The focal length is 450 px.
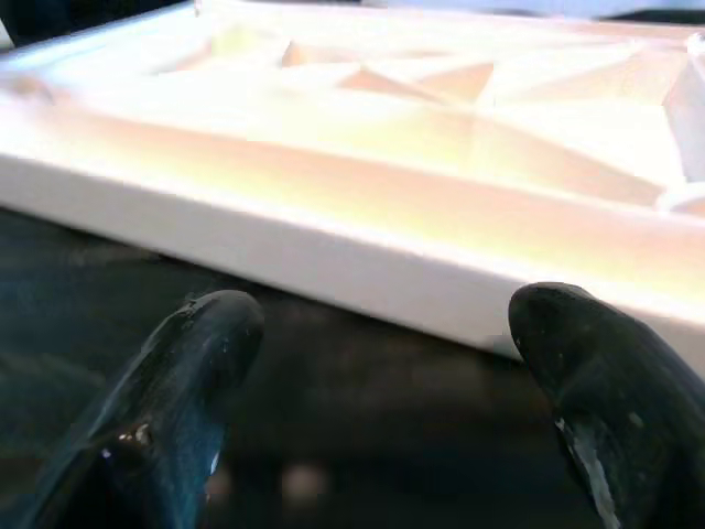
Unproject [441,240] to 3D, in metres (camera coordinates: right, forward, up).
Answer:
(0.024, 0.121, 0.005)

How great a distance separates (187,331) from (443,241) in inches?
2.82

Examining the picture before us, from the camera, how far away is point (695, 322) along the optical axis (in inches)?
3.90

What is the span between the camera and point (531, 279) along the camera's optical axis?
0.361ft

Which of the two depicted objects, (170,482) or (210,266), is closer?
(170,482)

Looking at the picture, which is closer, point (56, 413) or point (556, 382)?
point (556, 382)

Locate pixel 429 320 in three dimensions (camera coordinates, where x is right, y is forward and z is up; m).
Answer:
(0.023, 0.132, -0.018)

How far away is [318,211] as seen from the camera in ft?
0.451

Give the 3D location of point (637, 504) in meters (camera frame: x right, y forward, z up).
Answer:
(0.039, 0.061, -0.034)

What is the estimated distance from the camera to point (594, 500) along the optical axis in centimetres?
7.0

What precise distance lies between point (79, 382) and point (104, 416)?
9.5 cm

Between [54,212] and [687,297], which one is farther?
[54,212]

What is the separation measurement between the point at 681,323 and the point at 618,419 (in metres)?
0.049

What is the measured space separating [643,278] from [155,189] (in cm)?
14.5

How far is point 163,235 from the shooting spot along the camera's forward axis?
0.529 ft

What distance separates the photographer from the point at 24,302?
16.2 centimetres

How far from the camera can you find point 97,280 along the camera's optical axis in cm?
16.9

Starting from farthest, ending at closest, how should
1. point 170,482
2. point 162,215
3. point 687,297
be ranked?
1. point 162,215
2. point 687,297
3. point 170,482

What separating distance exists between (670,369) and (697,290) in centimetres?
5.6

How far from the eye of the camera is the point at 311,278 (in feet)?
0.465

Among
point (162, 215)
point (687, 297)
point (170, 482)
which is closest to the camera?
point (170, 482)

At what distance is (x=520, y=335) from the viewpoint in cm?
9.6
